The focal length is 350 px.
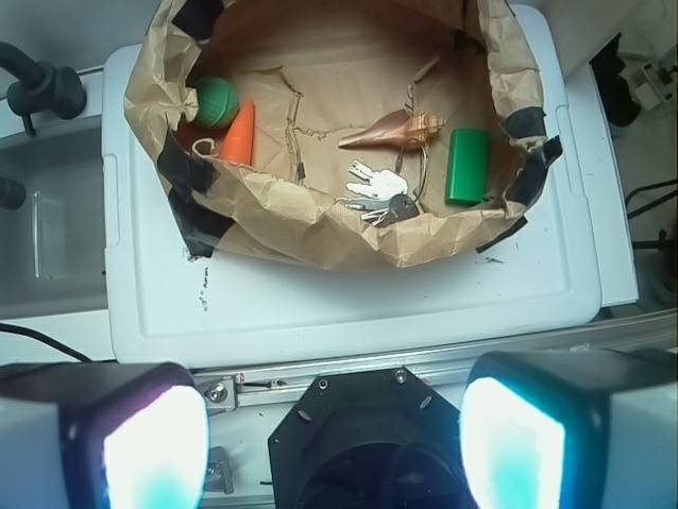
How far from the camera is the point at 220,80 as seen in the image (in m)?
0.267

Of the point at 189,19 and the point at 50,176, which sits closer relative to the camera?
the point at 189,19

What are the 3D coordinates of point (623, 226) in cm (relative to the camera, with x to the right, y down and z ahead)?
(24.4, -2.4, 29.2)

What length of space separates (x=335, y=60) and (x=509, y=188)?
0.199 meters

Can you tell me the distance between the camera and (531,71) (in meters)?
0.199

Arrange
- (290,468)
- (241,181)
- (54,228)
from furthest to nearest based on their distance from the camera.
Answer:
(54,228), (290,468), (241,181)

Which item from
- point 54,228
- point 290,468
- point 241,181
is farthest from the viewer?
point 54,228

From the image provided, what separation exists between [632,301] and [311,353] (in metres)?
0.275

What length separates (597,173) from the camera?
29.6 centimetres

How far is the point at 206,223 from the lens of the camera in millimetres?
253

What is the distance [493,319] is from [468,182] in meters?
0.111

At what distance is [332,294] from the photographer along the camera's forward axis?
0.930 ft

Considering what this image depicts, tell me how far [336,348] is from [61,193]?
0.960 feet

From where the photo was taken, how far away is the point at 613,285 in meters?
0.287

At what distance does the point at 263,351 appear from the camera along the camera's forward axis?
10.93 inches

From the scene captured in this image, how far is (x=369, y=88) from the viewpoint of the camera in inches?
11.71

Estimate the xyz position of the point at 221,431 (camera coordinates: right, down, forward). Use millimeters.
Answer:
(-95, 145, 274)

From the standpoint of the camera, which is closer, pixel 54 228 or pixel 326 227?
pixel 326 227

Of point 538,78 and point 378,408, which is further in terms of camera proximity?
point 378,408

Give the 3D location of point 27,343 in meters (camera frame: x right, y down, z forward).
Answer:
(-0.282, 0.081, 0.282)

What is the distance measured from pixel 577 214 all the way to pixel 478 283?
0.344 feet

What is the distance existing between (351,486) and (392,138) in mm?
245

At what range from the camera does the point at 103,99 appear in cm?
30.0
